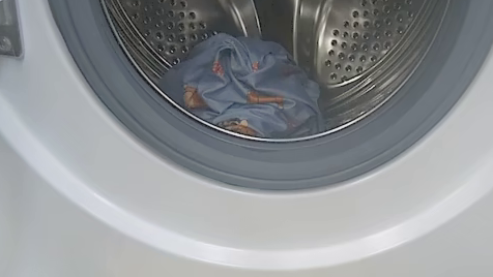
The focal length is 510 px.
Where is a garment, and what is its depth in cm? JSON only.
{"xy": [239, 84], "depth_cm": 52.8}
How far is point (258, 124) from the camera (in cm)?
52.7
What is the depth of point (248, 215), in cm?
46.7
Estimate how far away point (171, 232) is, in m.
0.468
